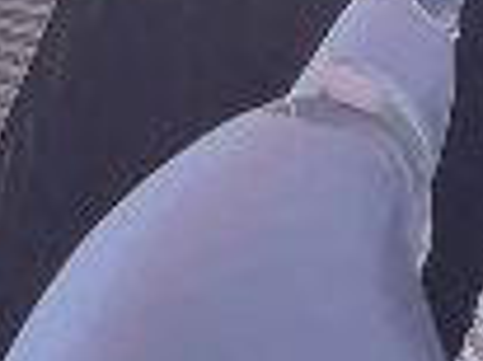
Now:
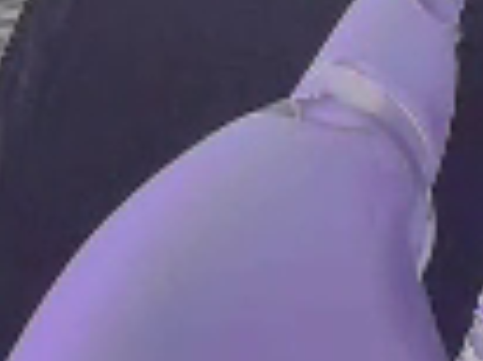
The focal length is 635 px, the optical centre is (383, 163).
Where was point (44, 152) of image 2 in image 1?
[76, 146]
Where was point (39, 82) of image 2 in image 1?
[71, 77]
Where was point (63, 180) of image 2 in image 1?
[94, 174]
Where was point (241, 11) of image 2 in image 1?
[272, 11]
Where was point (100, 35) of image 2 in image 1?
[132, 32]
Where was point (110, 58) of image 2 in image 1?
[141, 55]
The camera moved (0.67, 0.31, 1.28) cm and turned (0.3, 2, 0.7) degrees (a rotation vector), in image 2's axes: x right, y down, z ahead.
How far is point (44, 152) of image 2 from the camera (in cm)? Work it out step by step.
Same point in image 1: (76, 146)
Lens distortion: too large to triangulate
Depth by eye ≈ 86.9 cm
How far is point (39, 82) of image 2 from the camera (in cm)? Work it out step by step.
Same point in image 1: (71, 77)
Lens distortion: too large to triangulate
Depth by eye ≈ 90.6 cm
